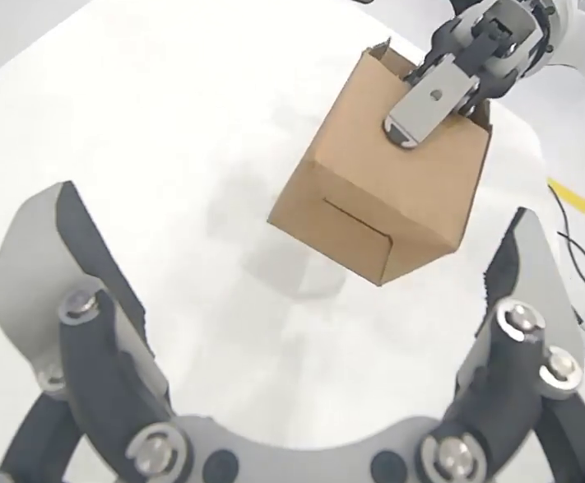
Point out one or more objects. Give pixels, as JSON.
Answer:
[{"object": "carton", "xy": [383, 187]}]

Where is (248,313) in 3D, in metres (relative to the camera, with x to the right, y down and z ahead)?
(-0.031, 0.049, 0.284)

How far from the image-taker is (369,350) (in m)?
0.31

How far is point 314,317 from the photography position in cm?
30.4

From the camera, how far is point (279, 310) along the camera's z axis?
0.29 m

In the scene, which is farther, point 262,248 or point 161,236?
point 262,248

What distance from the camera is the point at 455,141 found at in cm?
19.1

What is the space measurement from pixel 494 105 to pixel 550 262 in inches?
23.25

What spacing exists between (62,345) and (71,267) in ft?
0.06

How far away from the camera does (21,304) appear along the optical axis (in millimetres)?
81

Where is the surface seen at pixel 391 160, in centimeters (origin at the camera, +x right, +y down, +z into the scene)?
(4.5, -3.7, 17.7)

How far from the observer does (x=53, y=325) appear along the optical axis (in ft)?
0.27

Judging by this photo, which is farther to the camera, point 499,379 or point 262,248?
point 262,248

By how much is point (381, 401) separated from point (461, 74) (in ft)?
0.76

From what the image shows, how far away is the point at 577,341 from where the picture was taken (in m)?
0.08

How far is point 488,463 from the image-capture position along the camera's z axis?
6.0cm

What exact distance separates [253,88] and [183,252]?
190mm

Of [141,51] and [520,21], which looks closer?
[520,21]
